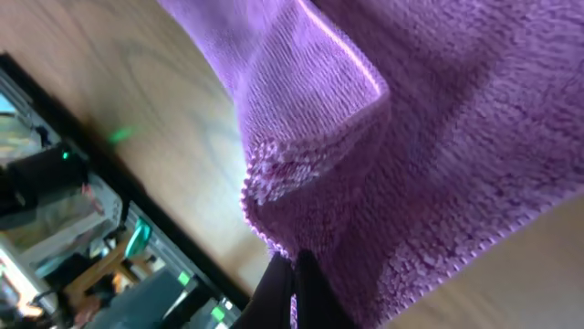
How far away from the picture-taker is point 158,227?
0.38 m

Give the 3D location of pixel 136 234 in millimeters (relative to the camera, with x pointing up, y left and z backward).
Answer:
(-94, 202, -388)

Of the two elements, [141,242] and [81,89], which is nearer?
[81,89]

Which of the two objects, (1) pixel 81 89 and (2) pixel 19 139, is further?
(2) pixel 19 139

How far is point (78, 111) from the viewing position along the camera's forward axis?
1.271 ft

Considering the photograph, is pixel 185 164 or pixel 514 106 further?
pixel 185 164

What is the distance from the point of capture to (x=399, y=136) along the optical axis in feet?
0.53

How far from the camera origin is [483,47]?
0.14 metres

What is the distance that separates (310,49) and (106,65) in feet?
0.82

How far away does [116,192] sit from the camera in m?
0.37

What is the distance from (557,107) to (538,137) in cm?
1.5

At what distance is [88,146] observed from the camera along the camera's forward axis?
393 mm

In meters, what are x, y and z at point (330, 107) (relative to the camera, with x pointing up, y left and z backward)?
(0.033, -0.024, -0.174)

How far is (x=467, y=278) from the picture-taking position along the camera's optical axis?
0.670 ft

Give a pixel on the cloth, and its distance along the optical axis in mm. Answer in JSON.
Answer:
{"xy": [411, 120], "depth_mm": 161}

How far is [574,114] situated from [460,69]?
5.1 cm

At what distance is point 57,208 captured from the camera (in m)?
0.37

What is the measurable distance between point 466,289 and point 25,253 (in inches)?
17.99
